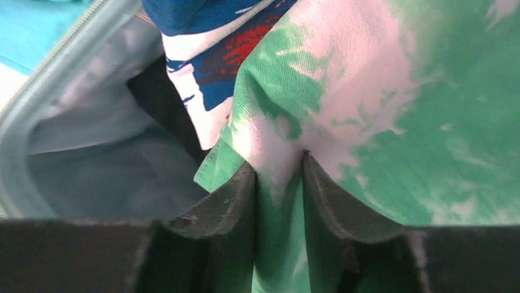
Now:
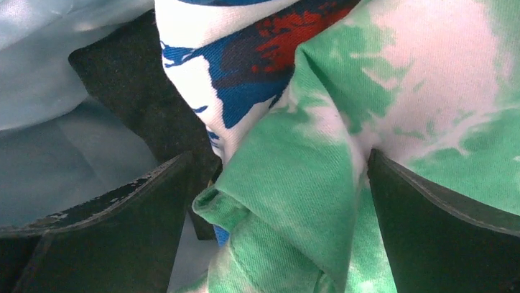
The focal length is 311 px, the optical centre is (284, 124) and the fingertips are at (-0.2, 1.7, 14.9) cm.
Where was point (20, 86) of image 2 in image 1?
[106, 115]
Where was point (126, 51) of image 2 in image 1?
[156, 74]
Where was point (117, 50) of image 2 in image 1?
[151, 74]
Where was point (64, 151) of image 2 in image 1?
[137, 161]
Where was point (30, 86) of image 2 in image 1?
[113, 115]
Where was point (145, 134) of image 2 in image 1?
[177, 133]
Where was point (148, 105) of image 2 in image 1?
[176, 111]
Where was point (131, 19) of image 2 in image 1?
[158, 57]
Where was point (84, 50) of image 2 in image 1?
[134, 78]
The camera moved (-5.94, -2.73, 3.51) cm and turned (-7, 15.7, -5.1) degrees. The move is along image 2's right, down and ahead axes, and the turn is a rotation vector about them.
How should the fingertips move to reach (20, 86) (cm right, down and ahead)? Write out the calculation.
In image 1: (106, 115)
Lens distortion: small
With the camera's turn undone = (106, 115) rotated by (7, -15.7, 5.1) degrees = (-33, 45)
Shift in x = -33 - 20 = -53 px
Pixels from centre = -33 - 284 = -317 px
Depth = (focal length * move right - pixels from centre * move ahead) / shift = (311 * (-5.94) - (-317) * 3.51) / (-53) = (-1847.34 - (-1112.67)) / (-53) = -734.67 / (-53) = 13.9 cm
Right of the camera ≈ -12.0 cm
Down from the camera ≈ -1.7 cm
Offset = (right, down, depth) - fingertips = (-12.0, -1.7, 13.9) - (-0.2, 1.7, 14.9) = (-11.8, -3.4, -1.0) cm
Between the fingers? no
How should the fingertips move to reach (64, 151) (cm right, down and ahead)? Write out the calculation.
In image 1: (137, 161)
Lens distortion: small
With the camera's turn undone = (137, 161) rotated by (7, -15.7, 5.1) degrees = (13, 106)
Shift in x = 13 - 64 = -51 px
Pixels from centre = 13 - 284 = -271 px
Depth = (focal length * move right - pixels from centre * move ahead) / shift = (311 * (-5.94) - (-271) * 3.51) / (-51) = (-1847.34 - (-951.21)) / (-51) = -896.13 / (-51) = 17.6 cm
Right of the camera ≈ -12.7 cm
Down from the camera ≈ 1.5 cm
Offset = (right, down, depth) - fingertips = (-12.7, 1.5, 17.6) - (-0.2, 1.7, 14.9) = (-12.5, -0.2, 2.7) cm
Between the fingers? no
